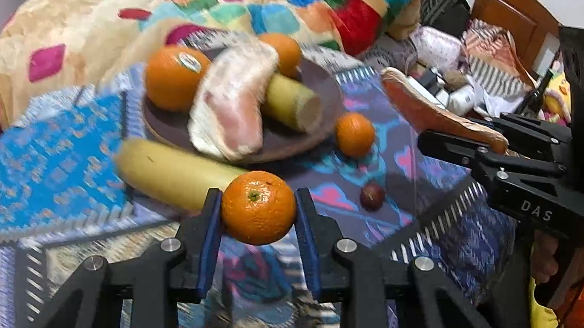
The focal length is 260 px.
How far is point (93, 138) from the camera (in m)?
0.21
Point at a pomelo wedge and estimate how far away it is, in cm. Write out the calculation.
Position in the image: (233, 115)
Endpoints: (197, 90), (261, 103)
Span in the image = √((261 − 197)² + (103 − 90)²) = 65 px
True span ≈ 5.0 cm
Depth = focal length × true span ÷ span in the image = 260 × 5.0 ÷ 65 = 20.0 cm
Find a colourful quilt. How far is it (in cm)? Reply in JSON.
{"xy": [259, 4], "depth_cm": 59.1}
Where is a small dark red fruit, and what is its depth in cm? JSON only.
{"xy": [371, 195], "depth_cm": 17.0}
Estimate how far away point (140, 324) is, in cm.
4.4
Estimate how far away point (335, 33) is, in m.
0.57
